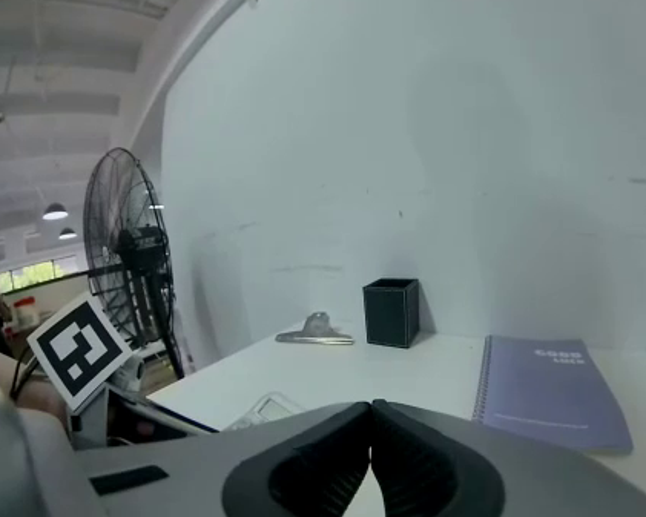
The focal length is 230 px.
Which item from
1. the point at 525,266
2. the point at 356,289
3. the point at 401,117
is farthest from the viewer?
the point at 356,289

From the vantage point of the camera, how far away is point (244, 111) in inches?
30.94

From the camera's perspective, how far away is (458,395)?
252 mm

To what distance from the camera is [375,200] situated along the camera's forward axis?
504 mm

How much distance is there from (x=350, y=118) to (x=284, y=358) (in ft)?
1.839

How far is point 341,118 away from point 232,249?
0.619m

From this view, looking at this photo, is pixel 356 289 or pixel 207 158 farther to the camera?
pixel 207 158

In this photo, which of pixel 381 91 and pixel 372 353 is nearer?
pixel 372 353

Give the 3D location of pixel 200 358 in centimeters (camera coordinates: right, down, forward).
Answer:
(-83.4, 63.4, 141.2)

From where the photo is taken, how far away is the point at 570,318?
0.870 ft

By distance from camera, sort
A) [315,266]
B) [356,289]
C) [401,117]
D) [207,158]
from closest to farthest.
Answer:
1. [401,117]
2. [356,289]
3. [315,266]
4. [207,158]

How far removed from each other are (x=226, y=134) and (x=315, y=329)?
831 mm

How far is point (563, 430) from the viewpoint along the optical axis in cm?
13.0

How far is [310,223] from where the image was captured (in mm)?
631

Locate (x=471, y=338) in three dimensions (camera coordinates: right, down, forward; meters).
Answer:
(0.298, 0.160, 0.388)

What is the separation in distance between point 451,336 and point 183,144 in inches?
59.73

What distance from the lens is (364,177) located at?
514 mm

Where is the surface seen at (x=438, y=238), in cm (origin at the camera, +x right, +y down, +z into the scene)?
(22.6, -4.3, 42.2)

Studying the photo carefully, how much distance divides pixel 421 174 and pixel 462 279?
0.756 ft

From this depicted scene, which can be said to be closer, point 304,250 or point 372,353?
point 372,353

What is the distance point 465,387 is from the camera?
263 millimetres

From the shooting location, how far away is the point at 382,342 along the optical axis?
0.428 meters

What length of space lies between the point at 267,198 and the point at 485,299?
0.662 m
